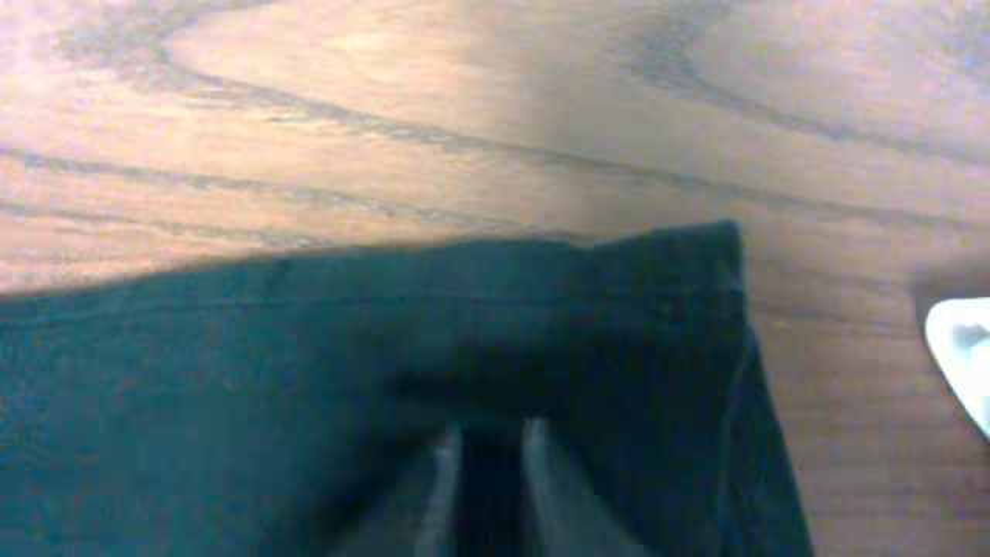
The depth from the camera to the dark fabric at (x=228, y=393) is 96 millimetres.
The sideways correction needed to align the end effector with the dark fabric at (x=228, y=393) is 51 millimetres to the left.
